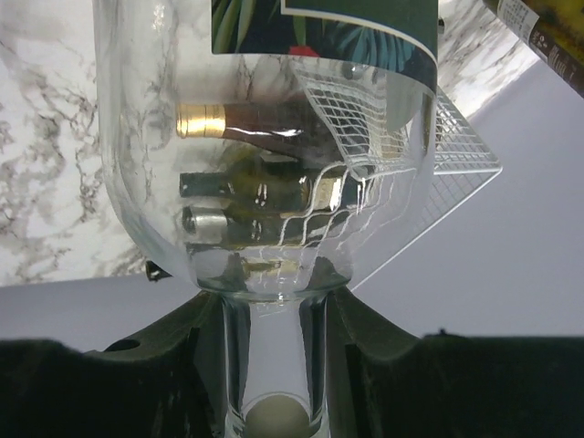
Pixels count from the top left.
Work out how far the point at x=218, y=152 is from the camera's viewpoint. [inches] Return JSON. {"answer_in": 2.7}
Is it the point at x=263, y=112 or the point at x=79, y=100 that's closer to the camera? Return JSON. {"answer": "point at x=263, y=112"}
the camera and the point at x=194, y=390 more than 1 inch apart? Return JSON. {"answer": true}
